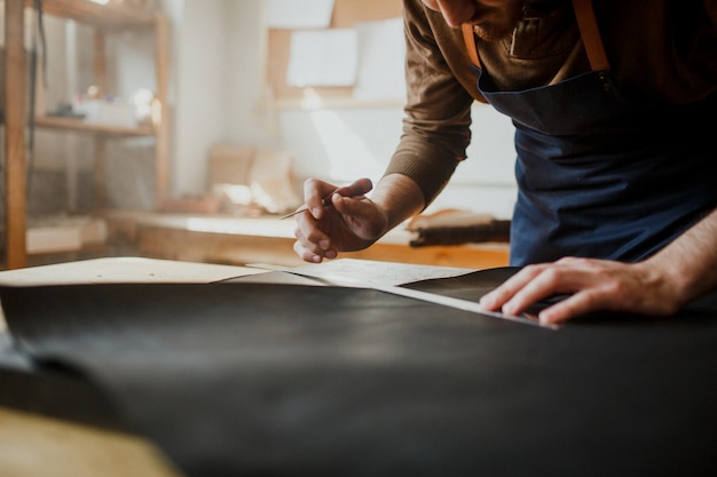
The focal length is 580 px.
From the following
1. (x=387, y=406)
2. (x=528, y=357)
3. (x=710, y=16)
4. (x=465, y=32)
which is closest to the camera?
(x=387, y=406)

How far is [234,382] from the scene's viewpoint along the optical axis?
40 centimetres

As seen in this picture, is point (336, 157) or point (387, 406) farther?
point (336, 157)

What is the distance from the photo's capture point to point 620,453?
346mm

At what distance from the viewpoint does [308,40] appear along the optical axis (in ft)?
10.6

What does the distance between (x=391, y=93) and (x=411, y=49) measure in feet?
5.65

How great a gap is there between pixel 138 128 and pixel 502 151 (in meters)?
1.85

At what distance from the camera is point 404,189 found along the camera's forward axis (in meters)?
1.28

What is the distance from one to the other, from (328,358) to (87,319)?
0.24m

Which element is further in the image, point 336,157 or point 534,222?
point 336,157

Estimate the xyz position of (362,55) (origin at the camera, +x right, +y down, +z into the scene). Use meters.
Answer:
(0.02, -0.97, 3.10)

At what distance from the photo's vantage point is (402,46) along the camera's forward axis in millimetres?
2961

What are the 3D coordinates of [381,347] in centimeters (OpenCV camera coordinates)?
(2, 10, 51)

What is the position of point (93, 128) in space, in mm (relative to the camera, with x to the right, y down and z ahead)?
(-1254, -520, 2764)

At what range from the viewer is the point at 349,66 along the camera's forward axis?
312 cm

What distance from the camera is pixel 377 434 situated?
348 mm

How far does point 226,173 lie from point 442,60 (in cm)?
227

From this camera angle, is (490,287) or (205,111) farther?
(205,111)

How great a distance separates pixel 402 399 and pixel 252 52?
333cm

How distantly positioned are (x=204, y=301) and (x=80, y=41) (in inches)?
130

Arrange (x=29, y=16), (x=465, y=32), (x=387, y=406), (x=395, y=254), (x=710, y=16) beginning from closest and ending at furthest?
1. (x=387, y=406)
2. (x=710, y=16)
3. (x=465, y=32)
4. (x=395, y=254)
5. (x=29, y=16)

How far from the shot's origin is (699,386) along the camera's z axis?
1.49ft

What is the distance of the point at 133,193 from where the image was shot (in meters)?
3.31
